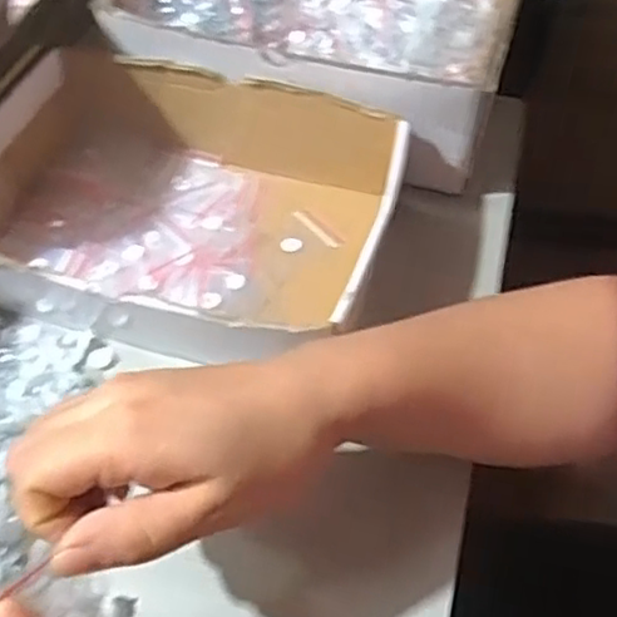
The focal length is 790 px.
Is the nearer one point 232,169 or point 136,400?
point 136,400

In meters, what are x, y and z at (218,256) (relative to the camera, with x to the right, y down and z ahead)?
(-0.055, -0.032, 0.481)

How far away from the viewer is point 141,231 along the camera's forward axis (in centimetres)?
48.4

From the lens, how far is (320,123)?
0.489 metres

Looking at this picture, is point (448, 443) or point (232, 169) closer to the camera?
point (448, 443)

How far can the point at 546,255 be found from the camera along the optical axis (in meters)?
0.800

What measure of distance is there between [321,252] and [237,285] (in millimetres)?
58

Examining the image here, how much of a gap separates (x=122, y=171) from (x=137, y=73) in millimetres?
64

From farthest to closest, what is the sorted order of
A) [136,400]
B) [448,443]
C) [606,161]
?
[606,161] > [448,443] > [136,400]

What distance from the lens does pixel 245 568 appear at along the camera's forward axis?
0.382m

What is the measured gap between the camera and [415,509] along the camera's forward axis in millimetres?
391

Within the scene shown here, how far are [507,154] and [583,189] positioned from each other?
0.179 meters

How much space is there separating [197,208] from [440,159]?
6.18 inches

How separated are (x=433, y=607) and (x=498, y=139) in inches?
13.84

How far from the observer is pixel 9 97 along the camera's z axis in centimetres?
48.6

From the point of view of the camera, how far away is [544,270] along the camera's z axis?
810 mm

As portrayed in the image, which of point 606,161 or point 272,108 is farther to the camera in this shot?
point 606,161

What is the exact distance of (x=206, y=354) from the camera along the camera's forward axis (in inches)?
17.74

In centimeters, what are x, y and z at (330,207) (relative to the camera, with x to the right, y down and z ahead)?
(1.4, -6.6, 51.4)

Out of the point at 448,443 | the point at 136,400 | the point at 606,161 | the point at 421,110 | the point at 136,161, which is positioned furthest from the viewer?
the point at 606,161

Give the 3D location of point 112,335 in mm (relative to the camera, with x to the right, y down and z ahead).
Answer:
(-112, 15, 452)

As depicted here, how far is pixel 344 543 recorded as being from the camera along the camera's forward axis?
38.6cm

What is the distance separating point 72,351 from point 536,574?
1.308 ft
